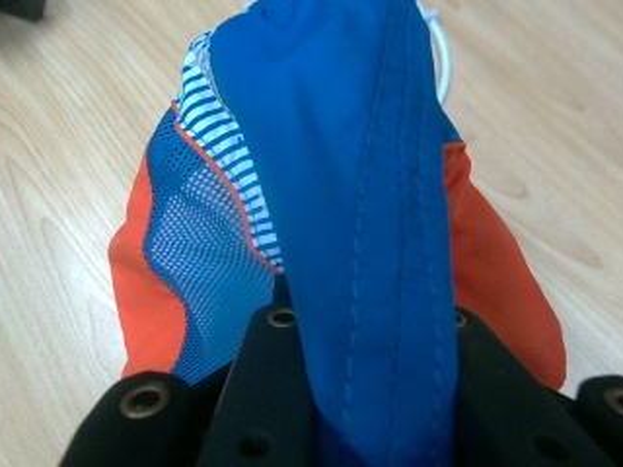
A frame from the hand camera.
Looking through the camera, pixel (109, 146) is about 25.5 centimeters away.
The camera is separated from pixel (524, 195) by 23.7 centimeters.
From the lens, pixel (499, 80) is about 25.9 centimeters away.
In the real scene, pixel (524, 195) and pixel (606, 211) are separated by 4.3 centimeters, point to point.
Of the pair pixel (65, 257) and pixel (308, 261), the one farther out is pixel (65, 257).
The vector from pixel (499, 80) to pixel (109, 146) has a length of 24.1 centimeters.
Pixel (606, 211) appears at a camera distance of 23.3 centimeters.
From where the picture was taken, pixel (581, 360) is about 21.2 centimeters away.
